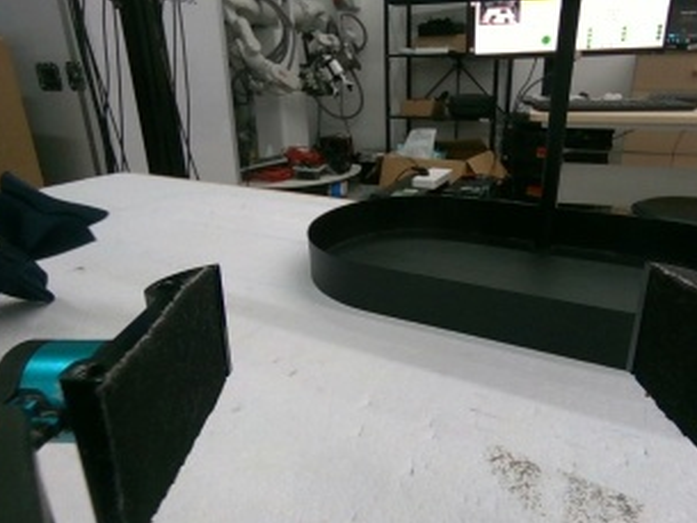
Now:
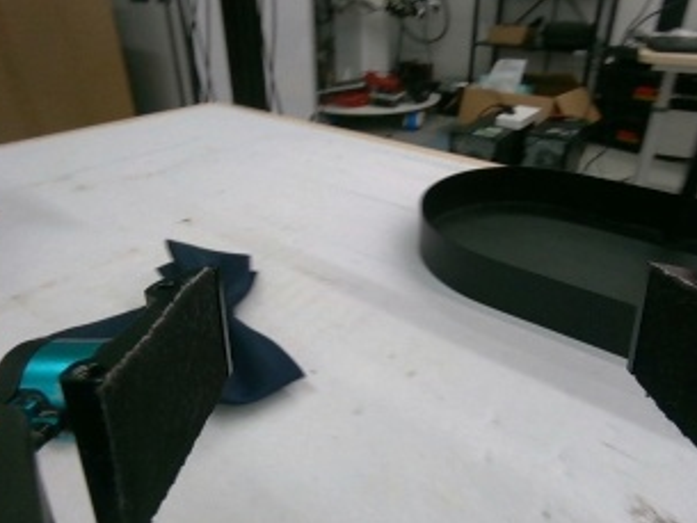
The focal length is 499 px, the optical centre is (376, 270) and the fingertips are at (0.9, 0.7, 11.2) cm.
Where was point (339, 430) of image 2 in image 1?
[217, 426]
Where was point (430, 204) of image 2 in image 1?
[319, 231]
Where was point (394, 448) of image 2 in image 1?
[270, 435]
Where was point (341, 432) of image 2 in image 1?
[219, 427]
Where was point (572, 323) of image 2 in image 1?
[452, 317]
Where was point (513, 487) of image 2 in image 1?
[382, 453]
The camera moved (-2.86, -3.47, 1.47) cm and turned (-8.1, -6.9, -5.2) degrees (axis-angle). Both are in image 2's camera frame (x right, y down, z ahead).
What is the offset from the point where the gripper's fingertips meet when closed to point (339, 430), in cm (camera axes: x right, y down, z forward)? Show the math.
Match in image 1: (217, 426)
Lens distortion: small
Without the rotation = (217, 426) rotated by (8.1, 6.9, 5.2) degrees = (275, 337)
Shift in y = 337 - 430 = -93 px
Pixels from centre = 337 - 270 = 67 px
Depth = (focal length · move down - pixels from centre · move ahead) / shift = (499 · (-3.47) - 67 · 1.47) / (-93) = (-1731.53 - 98.49) / (-93) = -1830.02 / (-93) = 19.7 cm
Right of the camera = (x - centre x) · depth / focal length = (339 - 376) · 19.7 / 499 = -1.5 cm
Down from the camera = (y - centre y) · depth / focal length = (430 - 270) · 19.7 / 499 = 6.3 cm
From the fingertips = (right, down, depth) - fingertips = (-1.5, 6.3, 19.7) - (0.9, 0.7, 11.2) = (-2.4, 5.6, 8.5) cm
Would the fingertips close on that exact spot? no
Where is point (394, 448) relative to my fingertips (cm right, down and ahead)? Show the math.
Match in image 1: (270, 435)
Lens distortion: small
Without the rotation = (270, 435) rotated by (8.1, 6.9, 5.2) degrees = (323, 350)
Shift in y = 350 - 448 = -98 px
Pixels from centre = 350 - 270 = 80 px
Depth = (focal length · move down - pixels from centre · move ahead) / shift = (499 · (-3.47) - 80 · 1.47) / (-98) = (-1731.53 - 117.6) / (-98) = -1849.13 / (-98) = 18.9 cm
Right of the camera = (x - centre x) · depth / focal length = (394 - 376) · 18.9 / 499 = 0.7 cm
Down from the camera = (y - centre y) · depth / focal length = (448 - 270) · 18.9 / 499 = 6.7 cm
From the fingertips = (right, down, depth) - fingertips = (0.7, 6.7, 18.9) - (0.9, 0.7, 11.2) = (-0.2, 6.0, 7.7) cm
Would the fingertips close on that exact spot? no
